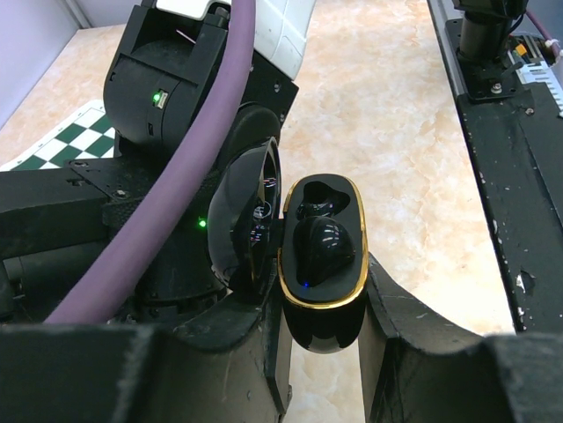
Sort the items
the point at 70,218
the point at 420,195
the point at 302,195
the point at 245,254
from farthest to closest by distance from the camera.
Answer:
the point at 420,195, the point at 70,218, the point at 302,195, the point at 245,254

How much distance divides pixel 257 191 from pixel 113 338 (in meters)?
0.07

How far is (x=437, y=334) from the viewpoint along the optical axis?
2.78 inches

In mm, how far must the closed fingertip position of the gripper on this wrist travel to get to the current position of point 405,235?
260

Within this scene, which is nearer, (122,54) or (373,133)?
(122,54)

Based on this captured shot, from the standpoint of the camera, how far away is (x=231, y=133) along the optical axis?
15.9 cm

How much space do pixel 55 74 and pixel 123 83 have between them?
2.247ft

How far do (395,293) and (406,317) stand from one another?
0.02 metres

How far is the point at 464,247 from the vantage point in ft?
1.18

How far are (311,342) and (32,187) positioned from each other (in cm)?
12.4

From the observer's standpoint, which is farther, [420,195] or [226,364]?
[420,195]

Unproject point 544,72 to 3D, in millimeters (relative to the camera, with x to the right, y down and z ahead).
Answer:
(353, -187, 470)

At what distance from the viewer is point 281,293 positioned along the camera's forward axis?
0.338 feet

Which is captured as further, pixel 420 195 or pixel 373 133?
pixel 373 133

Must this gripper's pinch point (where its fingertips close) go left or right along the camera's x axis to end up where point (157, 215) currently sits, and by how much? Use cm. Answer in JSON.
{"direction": "left", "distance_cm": 4.2}

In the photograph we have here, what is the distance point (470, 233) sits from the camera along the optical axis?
1.201 feet

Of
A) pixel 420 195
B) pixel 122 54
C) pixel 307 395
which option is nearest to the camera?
pixel 122 54

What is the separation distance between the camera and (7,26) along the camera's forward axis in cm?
72.3

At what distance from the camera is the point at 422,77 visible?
52.2cm

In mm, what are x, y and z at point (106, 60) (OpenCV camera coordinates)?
(-320, -279, 738)

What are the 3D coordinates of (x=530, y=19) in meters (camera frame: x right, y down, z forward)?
(0.381, -0.293, 0.537)

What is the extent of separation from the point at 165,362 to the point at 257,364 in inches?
1.30

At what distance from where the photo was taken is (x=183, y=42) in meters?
0.17

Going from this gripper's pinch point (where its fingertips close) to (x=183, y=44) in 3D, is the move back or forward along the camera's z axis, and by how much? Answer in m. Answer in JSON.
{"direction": "forward", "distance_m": 0.022}

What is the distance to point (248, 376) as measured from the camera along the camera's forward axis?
0.06m

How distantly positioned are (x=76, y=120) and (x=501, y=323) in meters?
0.65

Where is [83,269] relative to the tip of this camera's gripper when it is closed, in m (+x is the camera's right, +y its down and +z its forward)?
(-0.095, 0.004, 0.012)
